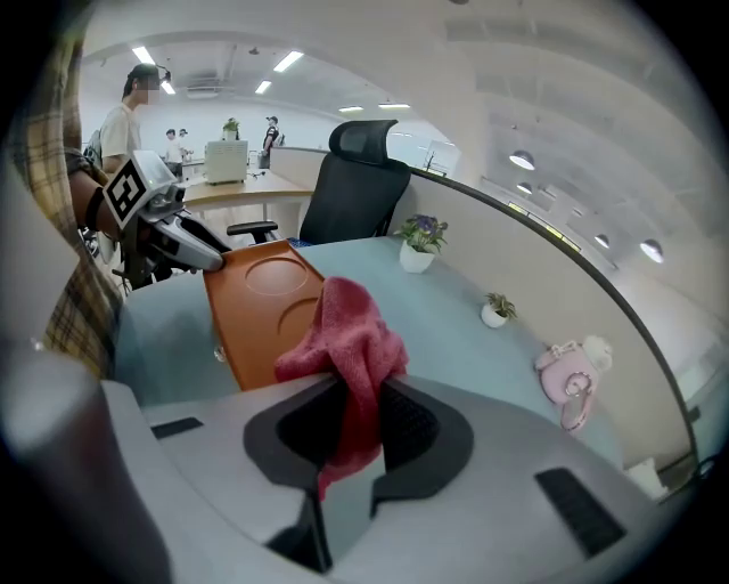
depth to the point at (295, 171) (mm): 1099
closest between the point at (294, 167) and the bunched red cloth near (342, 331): bunched red cloth near (342, 331)
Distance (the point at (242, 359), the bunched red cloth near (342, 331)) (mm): 99
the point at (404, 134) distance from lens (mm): 3736
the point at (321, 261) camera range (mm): 395
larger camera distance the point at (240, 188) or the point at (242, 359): point at (240, 188)
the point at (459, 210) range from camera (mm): 462
